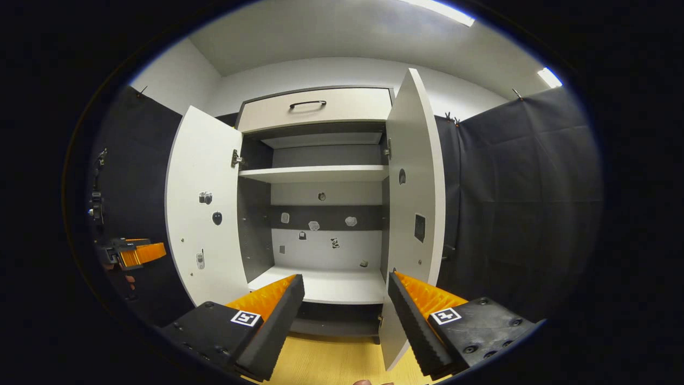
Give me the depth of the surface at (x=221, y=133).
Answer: 35.3 centimetres
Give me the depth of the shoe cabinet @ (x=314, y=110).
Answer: 45.5 centimetres
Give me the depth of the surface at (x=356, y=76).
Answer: 110.0 centimetres
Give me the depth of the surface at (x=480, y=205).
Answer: 77.5 centimetres
